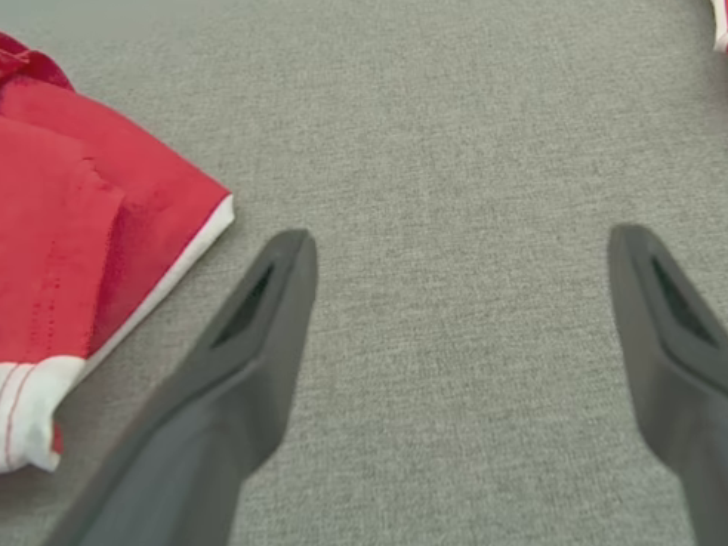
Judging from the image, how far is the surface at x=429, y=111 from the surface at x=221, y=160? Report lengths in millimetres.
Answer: about 85 millimetres
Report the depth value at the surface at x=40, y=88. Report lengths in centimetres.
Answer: about 28.0 centimetres
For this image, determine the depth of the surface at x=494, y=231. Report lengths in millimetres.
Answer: about 239 millimetres
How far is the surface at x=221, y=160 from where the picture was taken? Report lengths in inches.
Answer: about 11.3 inches
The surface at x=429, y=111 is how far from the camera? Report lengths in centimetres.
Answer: about 29.1 centimetres
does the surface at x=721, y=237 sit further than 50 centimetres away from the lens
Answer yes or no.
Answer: no
